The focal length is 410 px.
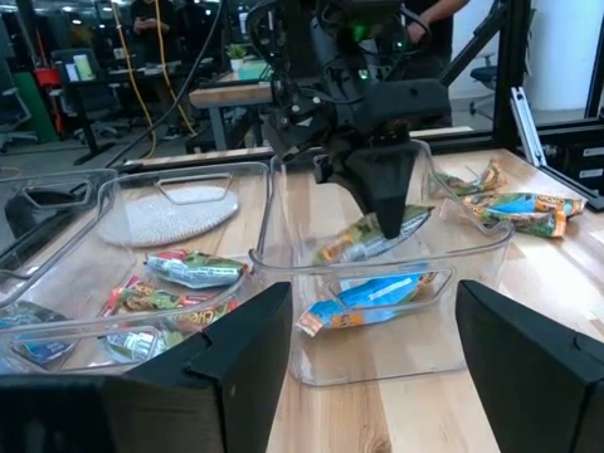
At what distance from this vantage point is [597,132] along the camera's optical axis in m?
0.71

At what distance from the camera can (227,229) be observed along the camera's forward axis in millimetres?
556

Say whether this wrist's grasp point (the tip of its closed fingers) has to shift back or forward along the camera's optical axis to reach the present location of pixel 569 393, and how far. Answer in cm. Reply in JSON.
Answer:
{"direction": "back", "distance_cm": 5.0}

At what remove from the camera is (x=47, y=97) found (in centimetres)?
399.9

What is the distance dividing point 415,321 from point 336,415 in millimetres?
82

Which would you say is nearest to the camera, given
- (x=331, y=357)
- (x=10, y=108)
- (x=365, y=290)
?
(x=365, y=290)

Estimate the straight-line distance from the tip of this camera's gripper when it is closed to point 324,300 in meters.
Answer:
0.14

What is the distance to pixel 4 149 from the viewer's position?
417.4 cm

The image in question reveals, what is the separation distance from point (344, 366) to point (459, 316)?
198 mm

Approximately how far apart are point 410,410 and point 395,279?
0.308ft

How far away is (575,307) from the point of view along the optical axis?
1.064 ft

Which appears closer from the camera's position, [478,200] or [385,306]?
[385,306]

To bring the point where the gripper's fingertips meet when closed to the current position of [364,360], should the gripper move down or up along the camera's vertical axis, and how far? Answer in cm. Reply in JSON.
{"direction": "down", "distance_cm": 7.2}

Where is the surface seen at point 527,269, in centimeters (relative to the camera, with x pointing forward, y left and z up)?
(38.1, -22.3, -4.3)

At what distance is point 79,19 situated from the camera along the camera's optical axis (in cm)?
366.8

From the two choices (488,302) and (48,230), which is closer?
(488,302)

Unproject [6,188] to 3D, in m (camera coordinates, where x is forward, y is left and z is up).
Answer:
(0.707, 0.478, 0.062)

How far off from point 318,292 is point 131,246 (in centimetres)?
36.5

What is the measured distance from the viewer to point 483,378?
8.6 cm

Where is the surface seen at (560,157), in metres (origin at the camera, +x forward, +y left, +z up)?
(0.733, -0.494, 0.132)

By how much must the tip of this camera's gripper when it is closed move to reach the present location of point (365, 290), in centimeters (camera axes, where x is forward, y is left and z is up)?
(13.6, -1.8, -1.8)

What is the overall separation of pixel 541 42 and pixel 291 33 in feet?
13.10

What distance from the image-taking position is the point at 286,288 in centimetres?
10.1

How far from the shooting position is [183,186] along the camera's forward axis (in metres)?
0.73

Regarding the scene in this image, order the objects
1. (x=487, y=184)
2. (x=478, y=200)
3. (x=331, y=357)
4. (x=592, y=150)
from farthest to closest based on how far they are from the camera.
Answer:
(x=592, y=150) → (x=487, y=184) → (x=478, y=200) → (x=331, y=357)

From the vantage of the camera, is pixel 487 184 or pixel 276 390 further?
pixel 487 184

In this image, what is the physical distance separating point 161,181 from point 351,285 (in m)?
0.60
